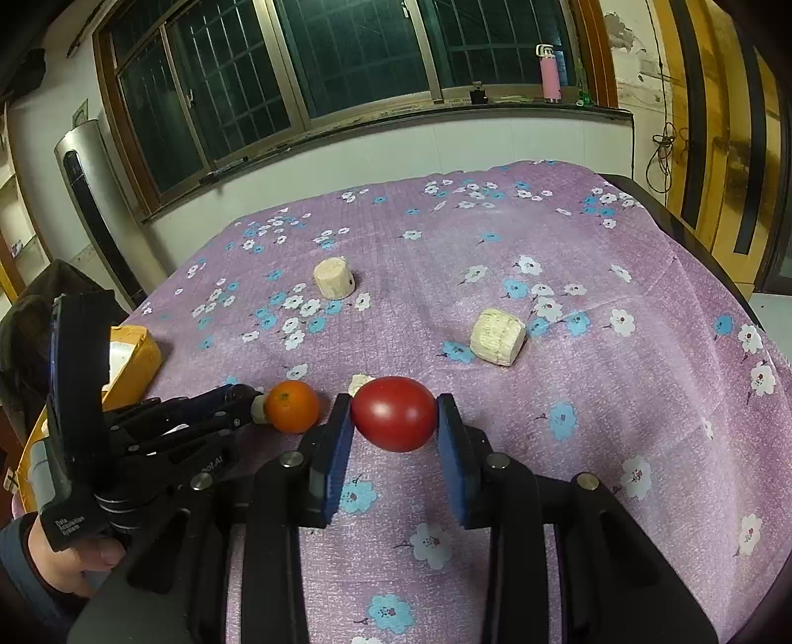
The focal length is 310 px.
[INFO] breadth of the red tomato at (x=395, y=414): 3.0 cm.
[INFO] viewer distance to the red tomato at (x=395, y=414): 9.8 cm.
